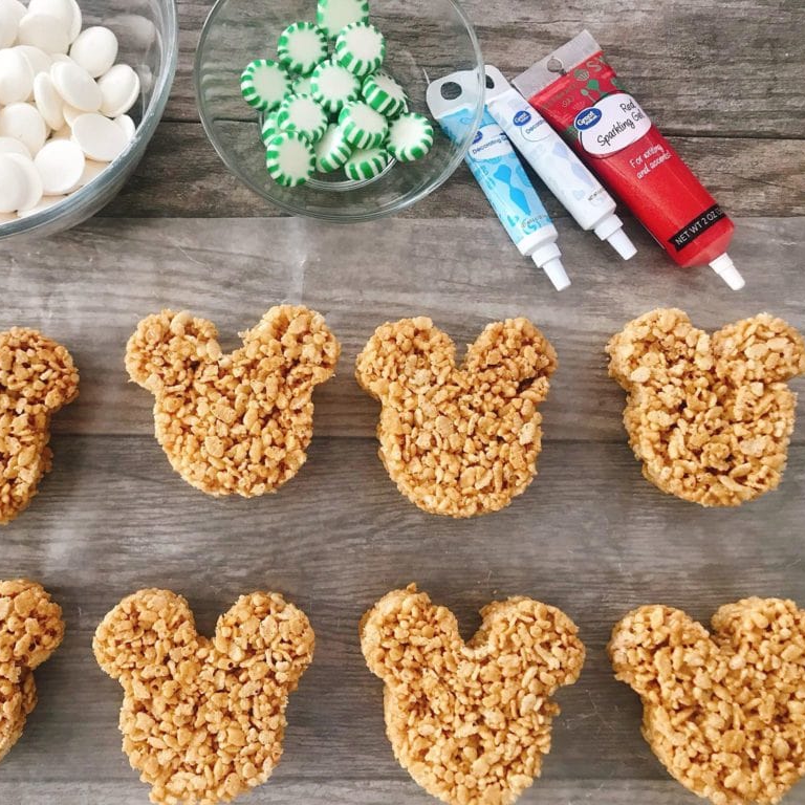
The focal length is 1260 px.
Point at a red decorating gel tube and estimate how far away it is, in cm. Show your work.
Pixel: (630, 153)
Edge pixels: (546, 57), (742, 286)
Span in pixels = sqrt((742 - 546)^2 + (286 - 57)^2) = 301 px
Real span ≈ 13.2 cm
Distance from the camera = focal length * real span / span in pixels = 1260 * 13.2 / 301 = 55.3 cm
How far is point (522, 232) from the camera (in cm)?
55.1
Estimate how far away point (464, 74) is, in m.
0.552
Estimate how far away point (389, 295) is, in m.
0.561
